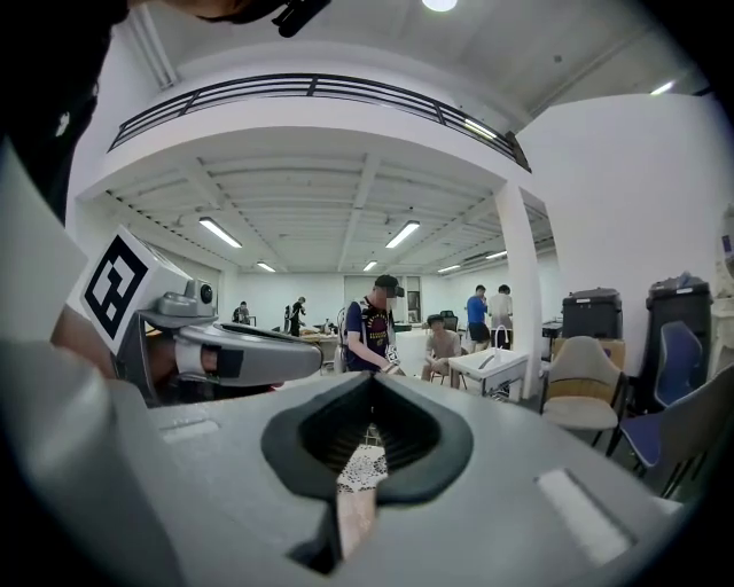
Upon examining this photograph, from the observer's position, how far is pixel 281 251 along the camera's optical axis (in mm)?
4107

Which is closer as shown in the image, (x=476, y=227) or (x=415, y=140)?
(x=415, y=140)

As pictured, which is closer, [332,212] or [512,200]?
[512,200]

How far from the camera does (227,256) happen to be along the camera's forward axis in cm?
403.4

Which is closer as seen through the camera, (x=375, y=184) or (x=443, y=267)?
(x=375, y=184)

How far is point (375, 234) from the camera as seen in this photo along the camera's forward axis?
352.2 cm

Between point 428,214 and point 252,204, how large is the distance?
2772 millimetres

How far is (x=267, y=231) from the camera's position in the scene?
2.959 metres

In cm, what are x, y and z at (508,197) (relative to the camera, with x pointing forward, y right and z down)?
(146.0, 150.5, -98.2)

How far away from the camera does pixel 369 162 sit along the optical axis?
1.445 metres

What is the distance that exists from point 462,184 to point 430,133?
979mm

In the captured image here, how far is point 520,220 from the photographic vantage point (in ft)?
4.524

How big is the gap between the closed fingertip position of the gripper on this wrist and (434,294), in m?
5.765

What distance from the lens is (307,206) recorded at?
2.313m

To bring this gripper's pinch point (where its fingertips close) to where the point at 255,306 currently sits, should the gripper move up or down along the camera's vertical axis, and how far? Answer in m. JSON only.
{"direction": "down", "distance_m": 0.536}

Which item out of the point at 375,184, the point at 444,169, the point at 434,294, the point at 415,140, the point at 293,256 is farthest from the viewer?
the point at 434,294

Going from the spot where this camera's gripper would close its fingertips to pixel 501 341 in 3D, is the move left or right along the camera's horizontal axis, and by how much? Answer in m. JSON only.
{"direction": "right", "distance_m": 1.234}

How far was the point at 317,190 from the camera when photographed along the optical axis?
2.006 metres

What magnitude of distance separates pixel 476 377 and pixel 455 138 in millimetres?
2223

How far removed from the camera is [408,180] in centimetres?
191.6

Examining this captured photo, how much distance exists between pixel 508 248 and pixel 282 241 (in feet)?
13.083

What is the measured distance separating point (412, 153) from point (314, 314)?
15.520 ft

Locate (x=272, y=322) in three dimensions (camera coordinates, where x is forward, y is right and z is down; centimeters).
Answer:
(479.6, -299.4, 107.2)

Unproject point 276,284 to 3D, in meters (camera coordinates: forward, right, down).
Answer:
(4.922, -2.876, -0.084)

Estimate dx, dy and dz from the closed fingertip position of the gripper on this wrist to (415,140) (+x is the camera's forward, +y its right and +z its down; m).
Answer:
(1.024, 0.374, -1.253)

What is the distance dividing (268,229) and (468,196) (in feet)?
11.317

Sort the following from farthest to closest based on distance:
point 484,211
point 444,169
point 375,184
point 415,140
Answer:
point 484,211, point 375,184, point 444,169, point 415,140
